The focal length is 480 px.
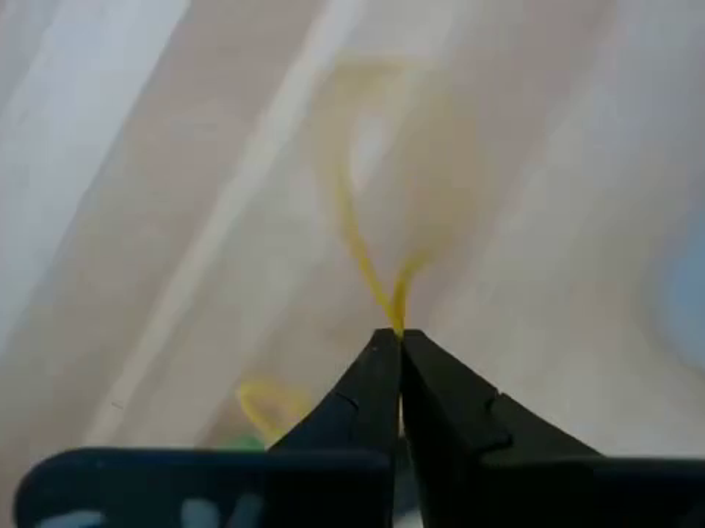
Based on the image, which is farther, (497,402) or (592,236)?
(592,236)

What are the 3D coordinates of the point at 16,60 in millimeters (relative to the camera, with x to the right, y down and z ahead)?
(-130, -79, 180)

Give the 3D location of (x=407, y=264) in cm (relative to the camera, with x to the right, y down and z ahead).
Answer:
(2.0, 0.0, 17.3)

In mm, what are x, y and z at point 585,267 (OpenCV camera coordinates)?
(82, 1, 170)

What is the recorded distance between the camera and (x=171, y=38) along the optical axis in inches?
6.96

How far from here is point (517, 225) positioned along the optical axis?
0.562 ft

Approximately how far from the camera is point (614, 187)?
0.169 metres

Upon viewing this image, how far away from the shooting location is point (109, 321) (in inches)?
7.04

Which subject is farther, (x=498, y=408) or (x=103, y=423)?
(x=103, y=423)

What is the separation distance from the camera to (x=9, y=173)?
18.0cm

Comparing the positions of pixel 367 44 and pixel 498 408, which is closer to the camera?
pixel 498 408

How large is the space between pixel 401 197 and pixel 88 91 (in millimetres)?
126

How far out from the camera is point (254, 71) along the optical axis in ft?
0.575

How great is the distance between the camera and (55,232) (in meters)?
0.180

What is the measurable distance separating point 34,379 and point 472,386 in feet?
0.589

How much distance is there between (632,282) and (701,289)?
22 millimetres

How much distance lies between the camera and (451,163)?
172 mm

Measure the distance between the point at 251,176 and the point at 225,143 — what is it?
16mm

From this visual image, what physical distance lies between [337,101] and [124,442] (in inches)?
6.00

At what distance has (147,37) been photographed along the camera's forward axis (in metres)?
0.177

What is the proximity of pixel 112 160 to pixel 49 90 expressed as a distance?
0.124ft
